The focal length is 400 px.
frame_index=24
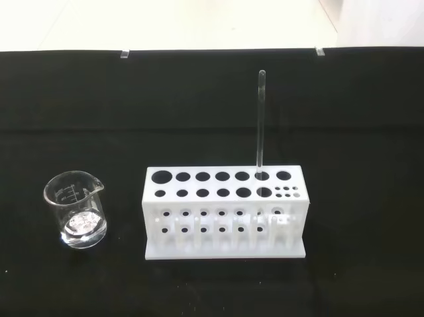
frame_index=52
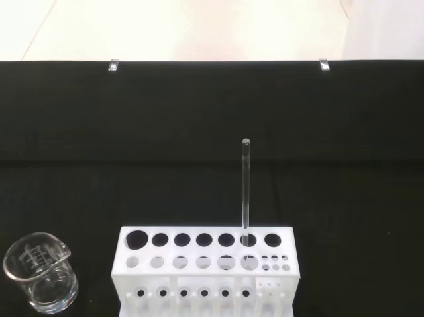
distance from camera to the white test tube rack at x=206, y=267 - 50.3 centimeters
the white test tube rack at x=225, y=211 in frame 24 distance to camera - 57.4 centimeters
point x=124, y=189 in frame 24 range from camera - 68.5 centimeters
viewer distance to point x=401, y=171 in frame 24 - 72.0 centimeters
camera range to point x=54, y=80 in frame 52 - 92.8 centimeters
